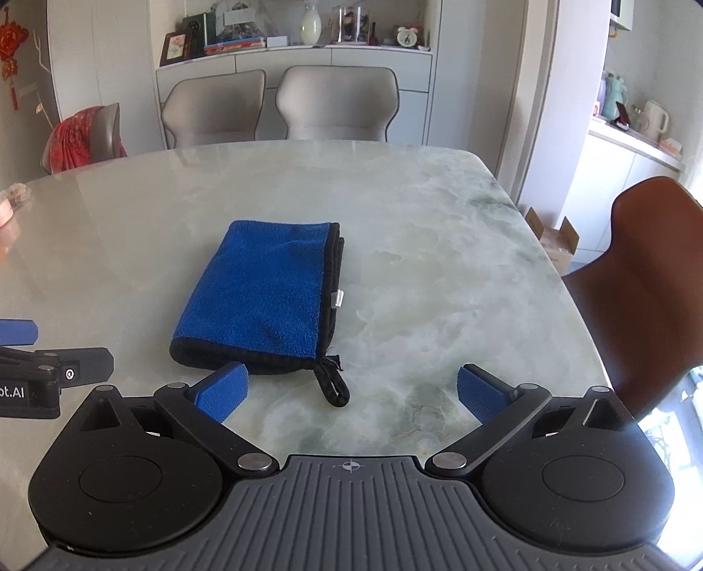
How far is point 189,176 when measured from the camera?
536 mm

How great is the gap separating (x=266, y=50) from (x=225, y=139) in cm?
42.2

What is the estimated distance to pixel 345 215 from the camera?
1.417 ft

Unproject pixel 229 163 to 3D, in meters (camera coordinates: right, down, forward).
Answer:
(-0.242, -0.248, 0.576)

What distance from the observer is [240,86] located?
39.22 inches

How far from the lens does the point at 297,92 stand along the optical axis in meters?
1.017

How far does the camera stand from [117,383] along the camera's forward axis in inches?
9.14

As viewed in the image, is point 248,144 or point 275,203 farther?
point 248,144

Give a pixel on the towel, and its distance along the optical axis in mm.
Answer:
(259, 299), 281 mm

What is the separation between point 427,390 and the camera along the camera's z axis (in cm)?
24.7

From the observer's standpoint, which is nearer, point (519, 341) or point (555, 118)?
point (519, 341)

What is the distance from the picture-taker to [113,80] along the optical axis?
1017 millimetres

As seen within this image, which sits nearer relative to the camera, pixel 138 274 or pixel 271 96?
pixel 138 274

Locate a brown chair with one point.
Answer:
(650, 281)

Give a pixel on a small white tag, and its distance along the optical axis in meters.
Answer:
[337, 298], 0.290 meters

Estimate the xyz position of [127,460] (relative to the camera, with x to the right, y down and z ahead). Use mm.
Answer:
(-43, 33, 45)

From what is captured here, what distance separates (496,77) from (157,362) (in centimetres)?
147.9

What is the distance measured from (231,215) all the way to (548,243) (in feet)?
3.975

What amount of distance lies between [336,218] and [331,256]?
0.383 feet

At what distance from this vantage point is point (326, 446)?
213 mm
